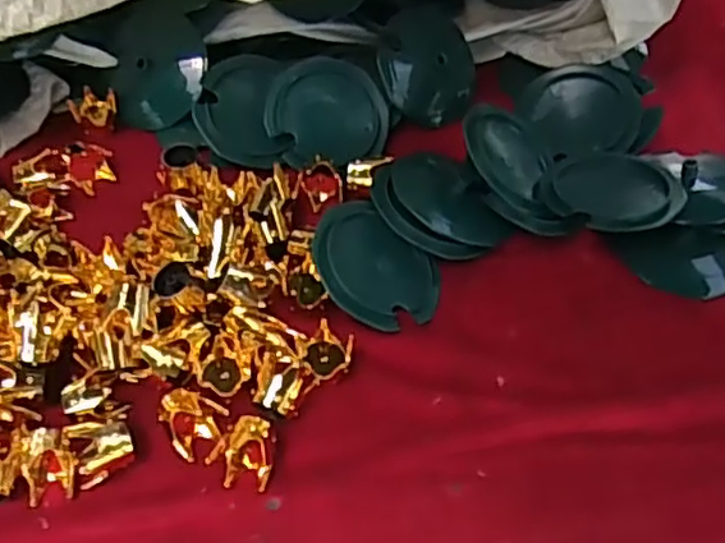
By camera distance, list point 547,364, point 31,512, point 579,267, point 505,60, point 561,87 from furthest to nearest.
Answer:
point 505,60 → point 561,87 → point 579,267 → point 547,364 → point 31,512

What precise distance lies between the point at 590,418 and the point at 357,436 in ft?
0.364

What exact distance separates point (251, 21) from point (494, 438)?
12.58 inches

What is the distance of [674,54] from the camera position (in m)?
0.556

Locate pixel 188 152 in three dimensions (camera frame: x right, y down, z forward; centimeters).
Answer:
(-10.1, -6.9, 44.2)

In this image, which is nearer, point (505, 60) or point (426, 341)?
point (426, 341)

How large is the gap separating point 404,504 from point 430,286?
123 mm

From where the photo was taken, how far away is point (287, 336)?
377 mm

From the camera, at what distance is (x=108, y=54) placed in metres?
0.497

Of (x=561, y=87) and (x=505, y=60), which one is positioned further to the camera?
(x=505, y=60)

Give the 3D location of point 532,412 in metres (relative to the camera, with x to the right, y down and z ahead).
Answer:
(0.081, 0.067, 0.370)

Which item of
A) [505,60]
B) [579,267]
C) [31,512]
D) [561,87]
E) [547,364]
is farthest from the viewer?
[505,60]

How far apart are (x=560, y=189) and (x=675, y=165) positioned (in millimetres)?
66

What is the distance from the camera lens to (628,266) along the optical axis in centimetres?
42.5

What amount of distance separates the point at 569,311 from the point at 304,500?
172 mm

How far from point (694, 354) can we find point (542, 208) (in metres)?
0.108

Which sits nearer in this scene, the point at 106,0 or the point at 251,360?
the point at 251,360

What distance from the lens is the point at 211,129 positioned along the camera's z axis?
1.522 feet

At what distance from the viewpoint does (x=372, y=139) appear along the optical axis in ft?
1.590

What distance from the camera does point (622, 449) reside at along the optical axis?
0.358 metres

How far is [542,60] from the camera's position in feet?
1.704

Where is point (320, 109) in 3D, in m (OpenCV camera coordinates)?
(-0.026, -0.101, 0.480)

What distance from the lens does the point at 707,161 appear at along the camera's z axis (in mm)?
460
